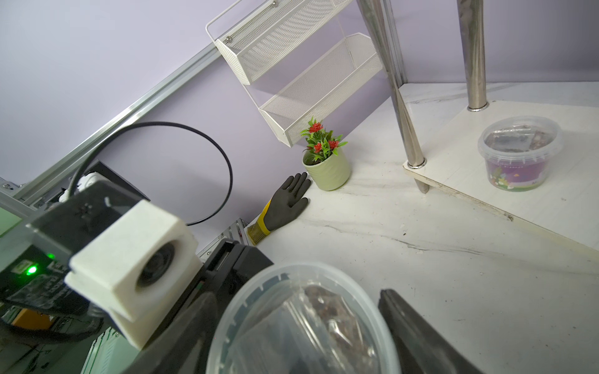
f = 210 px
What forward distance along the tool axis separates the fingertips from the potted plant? 15.5 inches.
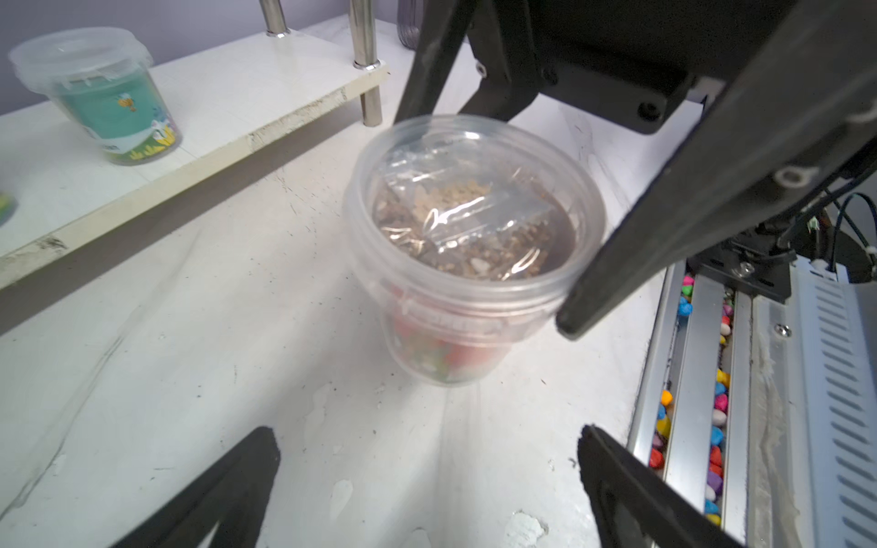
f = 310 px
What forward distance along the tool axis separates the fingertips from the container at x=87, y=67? 6.2 inches.
